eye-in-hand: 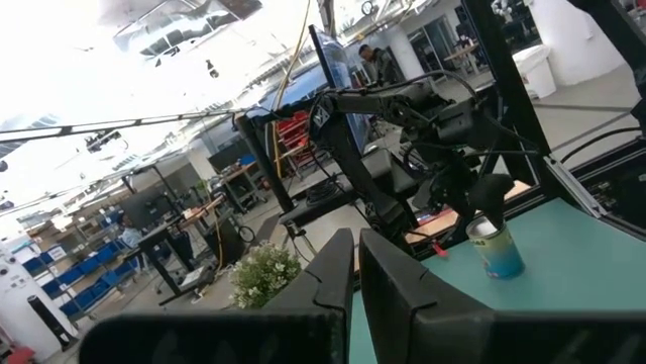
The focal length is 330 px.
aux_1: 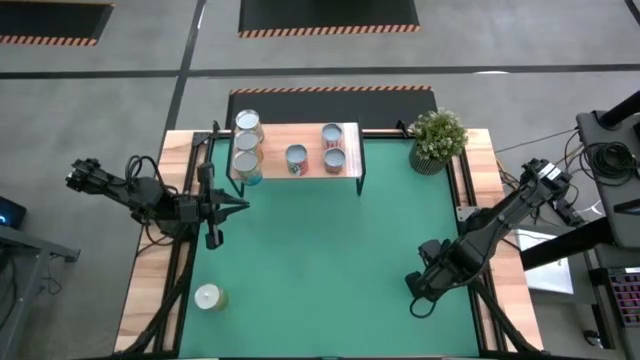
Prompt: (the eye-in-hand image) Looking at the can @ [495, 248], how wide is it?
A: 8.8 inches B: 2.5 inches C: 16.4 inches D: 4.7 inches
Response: B

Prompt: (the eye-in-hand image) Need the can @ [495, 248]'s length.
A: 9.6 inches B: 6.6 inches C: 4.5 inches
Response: C

